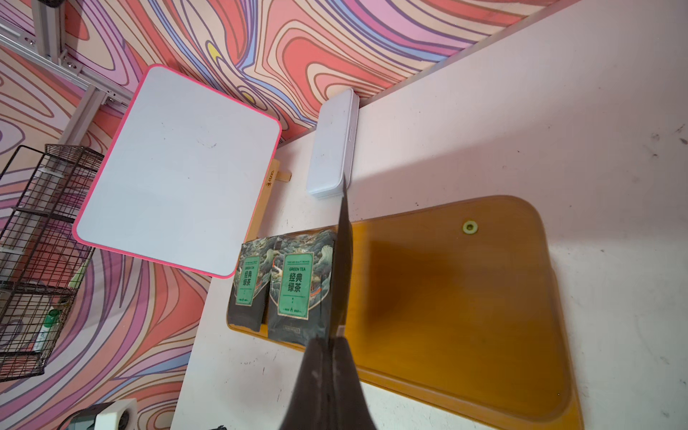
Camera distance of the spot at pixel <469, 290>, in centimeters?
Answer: 12.8 cm
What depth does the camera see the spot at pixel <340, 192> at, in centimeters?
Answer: 42.9 cm
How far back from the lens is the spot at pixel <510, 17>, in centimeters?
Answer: 32.5 cm
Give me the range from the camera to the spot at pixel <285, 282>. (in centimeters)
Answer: 21.9 cm
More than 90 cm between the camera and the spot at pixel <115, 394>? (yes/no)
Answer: no
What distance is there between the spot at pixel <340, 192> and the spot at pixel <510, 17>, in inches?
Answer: 12.9 in
